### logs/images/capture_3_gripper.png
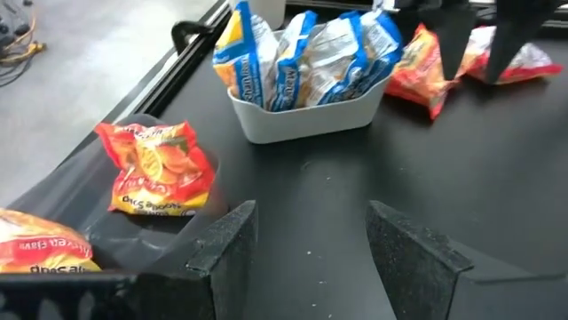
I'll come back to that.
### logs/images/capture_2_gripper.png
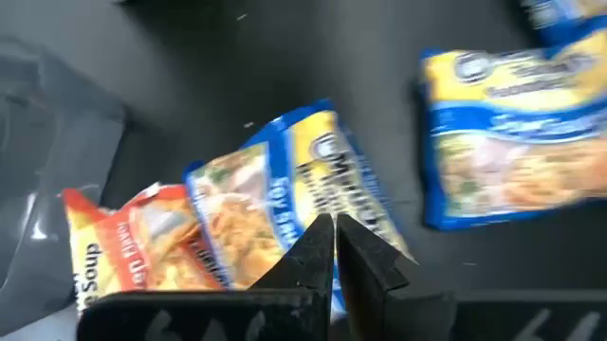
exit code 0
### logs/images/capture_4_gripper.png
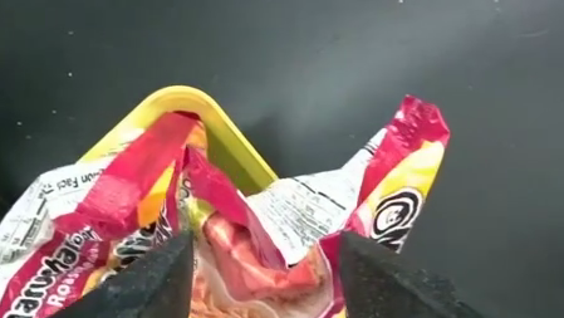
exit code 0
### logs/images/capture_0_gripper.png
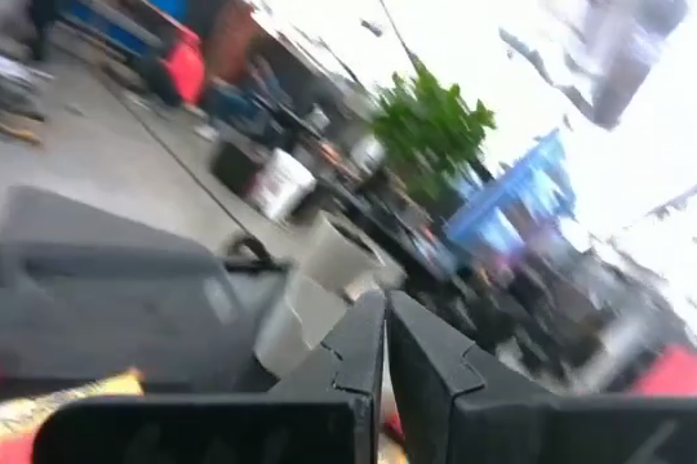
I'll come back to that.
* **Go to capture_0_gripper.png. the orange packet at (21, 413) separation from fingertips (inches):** 9
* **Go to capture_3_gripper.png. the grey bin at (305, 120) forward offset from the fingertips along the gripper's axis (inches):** 10
